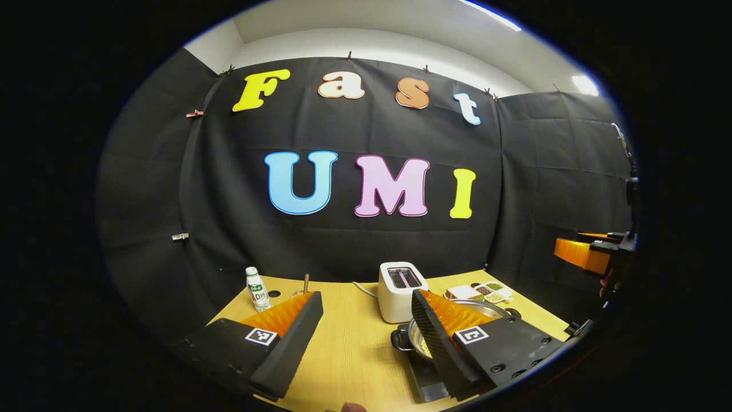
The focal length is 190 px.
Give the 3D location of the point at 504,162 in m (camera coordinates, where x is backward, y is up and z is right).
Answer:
(-0.908, 0.360, 0.915)

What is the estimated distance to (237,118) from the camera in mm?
664

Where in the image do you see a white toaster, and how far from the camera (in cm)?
(400, 291), 44.9 cm

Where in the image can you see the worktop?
[349, 349]

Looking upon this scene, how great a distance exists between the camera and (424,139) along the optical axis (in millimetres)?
843

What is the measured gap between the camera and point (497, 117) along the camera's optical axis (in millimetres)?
882

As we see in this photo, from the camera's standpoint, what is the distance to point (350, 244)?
33.53 inches

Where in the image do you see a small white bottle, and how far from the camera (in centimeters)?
[257, 289], 44.6 centimeters

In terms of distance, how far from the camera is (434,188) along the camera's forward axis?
872 millimetres

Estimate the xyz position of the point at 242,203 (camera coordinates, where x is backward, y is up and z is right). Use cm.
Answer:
(-72.4, 3.5, -57.9)

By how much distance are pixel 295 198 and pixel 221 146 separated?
1.738ft

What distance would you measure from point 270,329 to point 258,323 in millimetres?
12

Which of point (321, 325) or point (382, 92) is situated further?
point (382, 92)

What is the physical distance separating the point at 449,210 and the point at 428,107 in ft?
2.175

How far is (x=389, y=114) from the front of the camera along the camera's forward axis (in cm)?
81.0

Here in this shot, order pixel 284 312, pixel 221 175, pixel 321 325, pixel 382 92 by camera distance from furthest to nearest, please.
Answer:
pixel 382 92, pixel 221 175, pixel 321 325, pixel 284 312

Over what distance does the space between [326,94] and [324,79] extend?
128 mm

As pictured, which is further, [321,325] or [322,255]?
[322,255]

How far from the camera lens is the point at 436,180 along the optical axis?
86.9 centimetres

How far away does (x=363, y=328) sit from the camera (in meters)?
0.459
